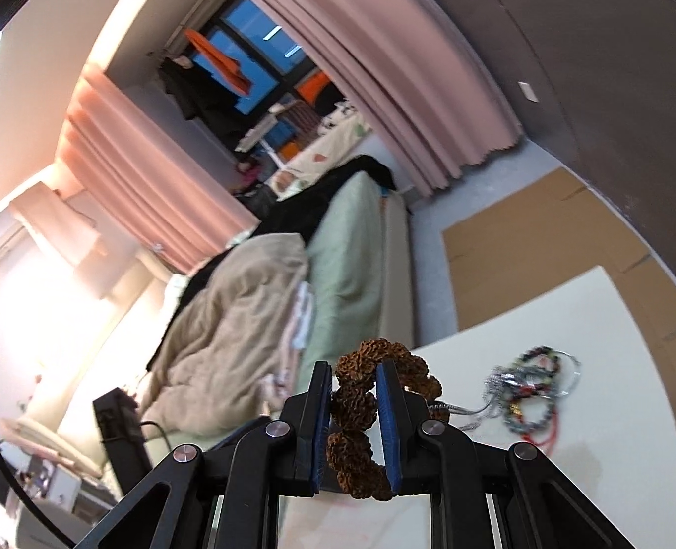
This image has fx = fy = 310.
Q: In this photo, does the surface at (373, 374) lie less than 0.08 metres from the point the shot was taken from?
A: no
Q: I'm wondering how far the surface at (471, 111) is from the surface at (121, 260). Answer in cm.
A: They're about 271 centimetres apart.
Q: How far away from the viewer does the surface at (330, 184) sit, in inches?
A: It's roughly 51 inches from the lens.
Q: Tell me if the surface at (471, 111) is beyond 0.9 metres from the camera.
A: yes
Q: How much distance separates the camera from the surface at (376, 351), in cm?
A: About 13 centimetres.
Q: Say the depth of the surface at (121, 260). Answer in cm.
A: That's 211 centimetres.
